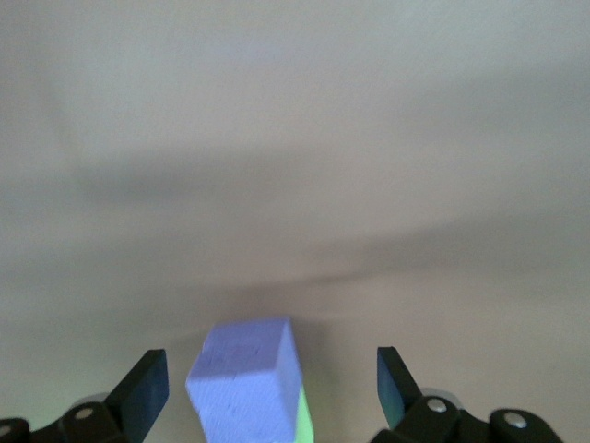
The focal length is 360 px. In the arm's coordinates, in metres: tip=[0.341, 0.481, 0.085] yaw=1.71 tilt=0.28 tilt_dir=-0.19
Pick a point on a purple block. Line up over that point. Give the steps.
Purple block: at (244, 376)
Spot straight below the gripper: (291, 261)
Gap right in the image: about -0.018 m
Gap up in the image: about -0.029 m
Image right, in the arm's axes = (cos(yaw), sin(yaw)) = (cos(1.71), sin(1.71)) = (-0.139, 0.990)
Image up, in the arm's axes = (-sin(yaw), cos(yaw)) = (-0.990, -0.139)
Move = gap right * image right + gap up * image up = -0.018 * (-0.139, 0.990) + (-0.029) * (-0.990, -0.139) = (0.031, -0.014) m
New position = tip + move = (0.341, 0.481) + (0.031, -0.014) = (0.372, 0.467) m
Distance to move = sqrt(0.031^2 + (-0.014)^2) = 0.034 m
Lined up before the move (within 0.02 m)? 0.034 >= 0.02, so no
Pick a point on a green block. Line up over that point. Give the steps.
Green block: at (308, 428)
Spot straight below the gripper: (291, 261)
Gap right in the image: about 0.013 m
Gap up in the image: about -0.146 m
Image right, in the arm's axes = (cos(yaw), sin(yaw)) = (cos(1.71), sin(1.71)) = (-0.139, 0.990)
Image up, in the arm's axes = (-sin(yaw), cos(yaw)) = (-0.990, -0.139)
Move = gap right * image right + gap up * image up = 0.013 * (-0.139, 0.990) + (-0.146) * (-0.990, -0.139) = (0.143, 0.033) m
New position = tip + move = (0.341, 0.481) + (0.143, 0.033) = (0.484, 0.514) m
Distance to move = sqrt(0.143^2 + 0.033^2) = 0.147 m
Lined up before the move (within 0.02 m)? 0.147 >= 0.02, so no
